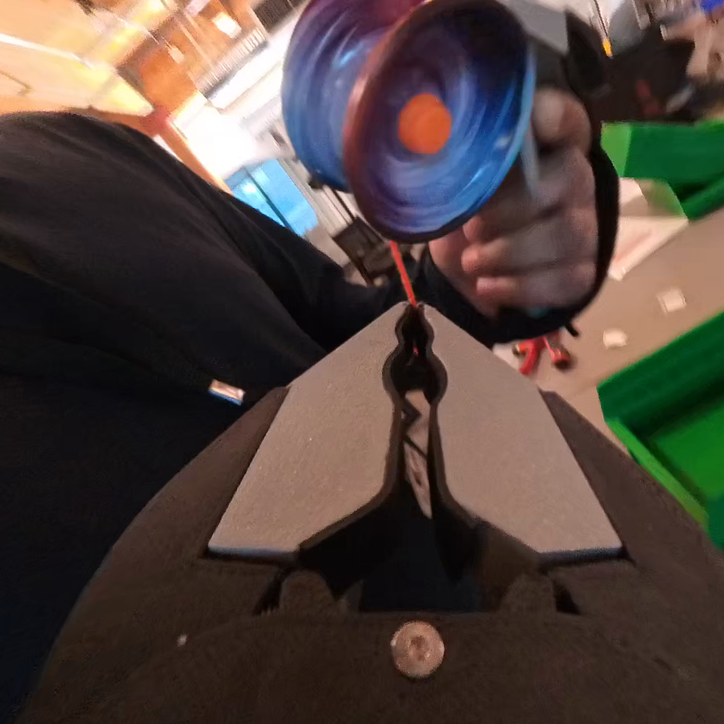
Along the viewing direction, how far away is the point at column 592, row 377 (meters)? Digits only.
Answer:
0.689
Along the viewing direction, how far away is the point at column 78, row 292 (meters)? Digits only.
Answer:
0.274
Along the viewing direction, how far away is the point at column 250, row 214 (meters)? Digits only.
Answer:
0.455
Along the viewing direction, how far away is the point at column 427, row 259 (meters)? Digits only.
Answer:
0.290
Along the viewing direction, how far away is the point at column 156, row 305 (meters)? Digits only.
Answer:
0.297
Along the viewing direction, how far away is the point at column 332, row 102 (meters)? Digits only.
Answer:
0.105
